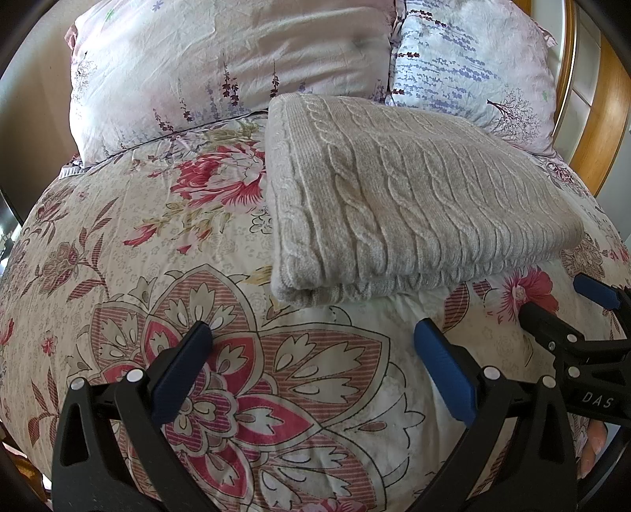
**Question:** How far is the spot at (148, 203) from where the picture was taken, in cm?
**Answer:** That's 17.9 centimeters.

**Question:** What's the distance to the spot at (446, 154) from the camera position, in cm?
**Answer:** Its depth is about 12.5 centimeters.

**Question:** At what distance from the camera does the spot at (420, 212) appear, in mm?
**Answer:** Approximately 106 millimeters.

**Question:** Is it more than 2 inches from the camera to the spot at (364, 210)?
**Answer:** Yes.

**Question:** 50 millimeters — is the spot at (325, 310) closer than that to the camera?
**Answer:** No.

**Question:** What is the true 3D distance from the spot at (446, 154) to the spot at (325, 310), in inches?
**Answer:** I get 4.7 inches.

